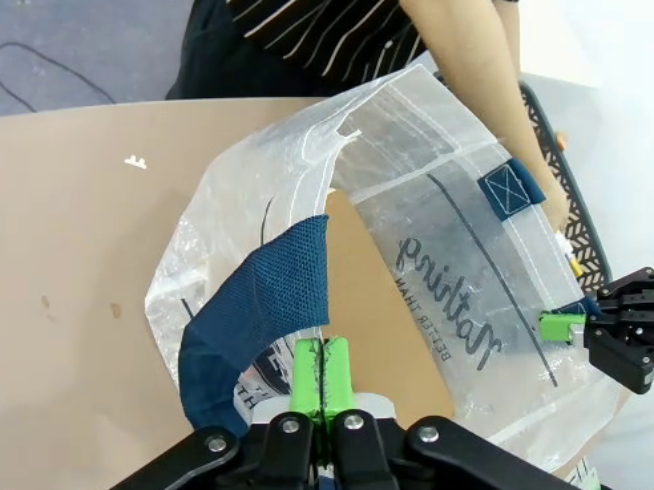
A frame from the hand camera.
Figure out whether the spot at (481, 44) or the spot at (479, 203) is nearer the camera.
Answer: the spot at (479, 203)
Using depth, how far is the spot at (65, 347) from the spot at (624, 45)? Give it in cm.
Answer: ~146.9 centimeters
I need to know which is nearer the camera, the spot at (633, 223) or the spot at (65, 347).
Answer: the spot at (65, 347)
Quick one: depth of the spot at (274, 114)? Give it in cm.
Answer: ~52.6 centimeters
Tell me the distance from the viewpoint to the spot at (17, 17). Give it in cm.
Answer: ~129.5 centimeters
how far away is the spot at (624, 45) from the camera in this shot
Give it in cm.
Answer: ~111.7 centimeters
